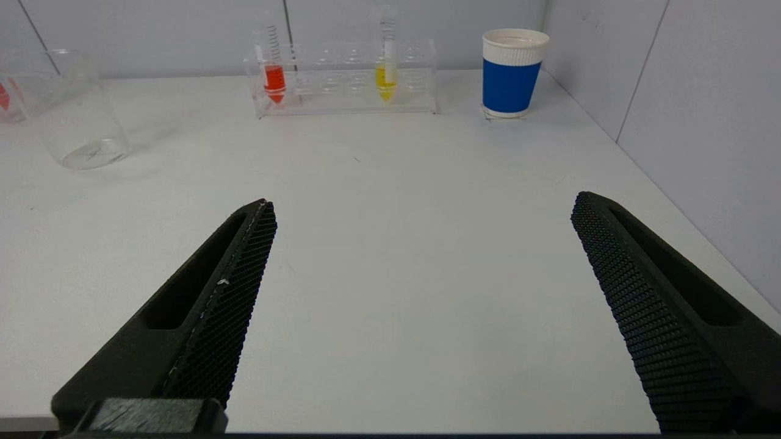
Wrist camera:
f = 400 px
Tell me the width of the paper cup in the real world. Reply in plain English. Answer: Close to 6.3 cm.
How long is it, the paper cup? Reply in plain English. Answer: I'd say 10.7 cm.
